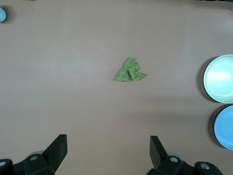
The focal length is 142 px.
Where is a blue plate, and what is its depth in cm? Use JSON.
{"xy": [224, 127], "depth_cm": 58.8}
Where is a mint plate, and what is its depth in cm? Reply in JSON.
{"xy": [220, 78], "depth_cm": 58.2}
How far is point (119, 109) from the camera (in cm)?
60.4
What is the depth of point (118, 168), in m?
0.612
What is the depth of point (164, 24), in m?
0.589
